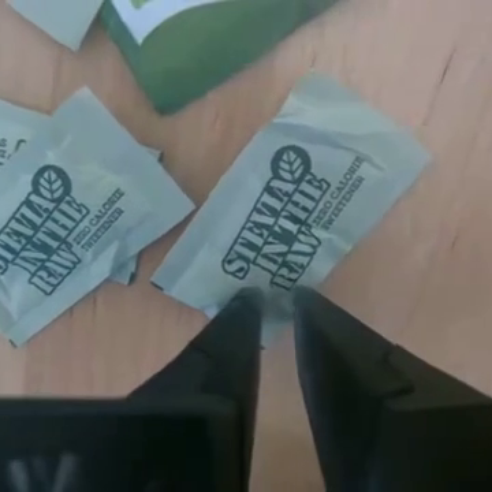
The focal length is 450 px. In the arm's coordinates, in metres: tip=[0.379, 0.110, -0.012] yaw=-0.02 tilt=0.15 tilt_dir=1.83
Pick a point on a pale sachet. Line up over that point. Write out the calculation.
Pale sachet: pixel (82, 200)
Going straight down, the gripper lands at: (270, 317)
Error right in the image ≈ -0.045 m
Error up in the image ≈ 0.029 m
Image right, in the arm's axes = (cos(yaw), sin(yaw)) = (cos(-0.02), sin(-0.02)) = (1.000, -0.020)
Image up, in the arm's axes = (-sin(yaw), cos(yaw)) = (0.020, 1.000)
Move = error right · image right + error up · image up = -0.045 · (1.000, -0.020) + 0.029 · (0.020, 1.000) = (-0.044, 0.030) m
New position = tip + move = (0.379, 0.110) + (-0.044, 0.030) = (0.335, 0.140) m
Distance to move = √((-0.044)² + 0.030²) = 0.053 m
Already lined up (within 0.02 m)? 0.053 ≥ 0.02, so no
